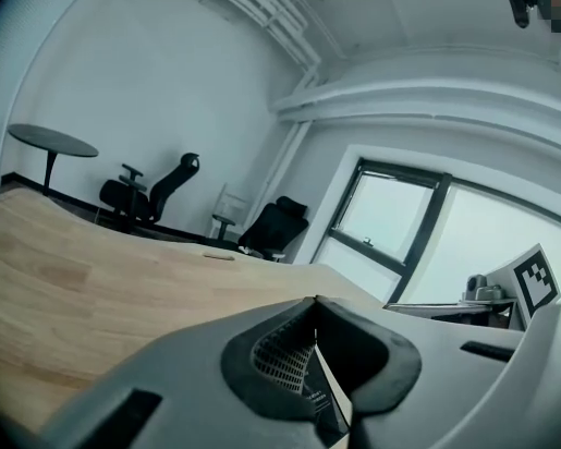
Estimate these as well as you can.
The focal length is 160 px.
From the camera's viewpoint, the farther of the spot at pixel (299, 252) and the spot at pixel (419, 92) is the spot at pixel (299, 252).
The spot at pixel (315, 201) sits 168 cm from the camera.
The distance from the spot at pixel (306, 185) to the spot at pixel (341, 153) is 53 cm.
